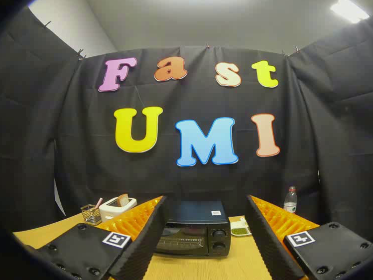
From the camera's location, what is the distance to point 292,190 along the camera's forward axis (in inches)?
21.87

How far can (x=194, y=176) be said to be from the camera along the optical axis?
87.8cm

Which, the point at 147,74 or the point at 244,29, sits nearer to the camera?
the point at 147,74

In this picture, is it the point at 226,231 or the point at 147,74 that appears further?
the point at 147,74

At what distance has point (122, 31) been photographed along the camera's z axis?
1743mm

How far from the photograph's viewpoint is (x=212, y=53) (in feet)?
3.537

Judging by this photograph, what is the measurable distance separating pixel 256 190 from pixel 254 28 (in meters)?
2.195

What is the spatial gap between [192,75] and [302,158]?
95.3 centimetres

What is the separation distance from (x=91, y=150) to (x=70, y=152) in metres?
0.193

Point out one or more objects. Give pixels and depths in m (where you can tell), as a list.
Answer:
- wooden table (210, 271)
- white toaster (115, 209): 0.531 m
- small wire holder (90, 214)
- black toaster oven (195, 232): 0.386 m
- plastic bottle (291, 200): 0.537 m

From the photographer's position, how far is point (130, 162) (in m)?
0.907

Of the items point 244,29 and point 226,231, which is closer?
point 226,231

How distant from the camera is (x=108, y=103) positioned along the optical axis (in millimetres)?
996

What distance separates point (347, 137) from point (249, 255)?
834 mm

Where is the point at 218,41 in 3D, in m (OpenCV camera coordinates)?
(0.389, -1.549, 1.811)

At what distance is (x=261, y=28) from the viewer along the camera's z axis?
149.5cm

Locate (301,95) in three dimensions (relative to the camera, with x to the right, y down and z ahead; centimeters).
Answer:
(79.2, -35.5, 89.3)

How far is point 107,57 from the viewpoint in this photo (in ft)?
3.606
